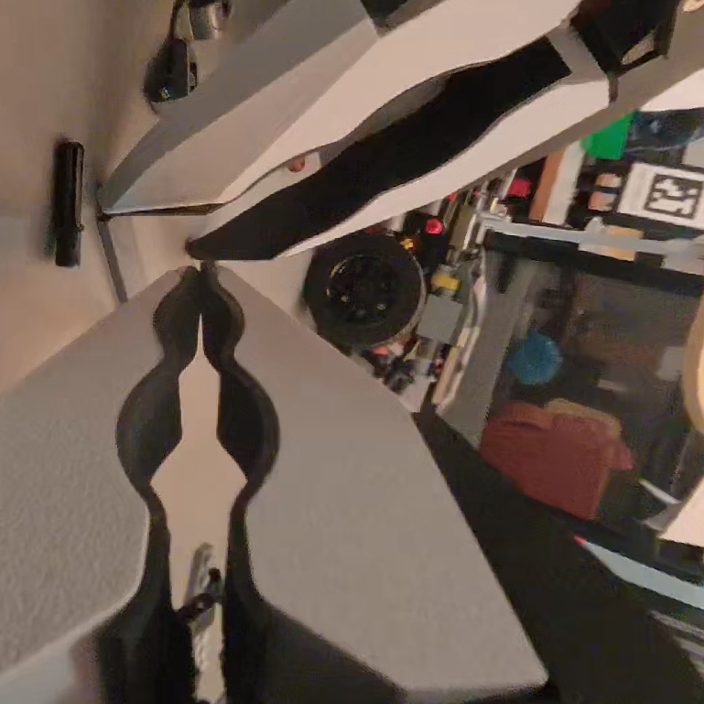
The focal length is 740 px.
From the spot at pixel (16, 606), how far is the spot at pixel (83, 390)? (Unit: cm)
3.4 centimetres.
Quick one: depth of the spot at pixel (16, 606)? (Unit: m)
0.065 metres.
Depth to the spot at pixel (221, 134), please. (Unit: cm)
13.2 centimetres.
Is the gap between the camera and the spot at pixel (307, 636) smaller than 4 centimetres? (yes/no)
No.
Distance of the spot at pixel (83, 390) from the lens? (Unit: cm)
9.3 centimetres.
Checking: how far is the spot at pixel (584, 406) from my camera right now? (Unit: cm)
141.5 centimetres.
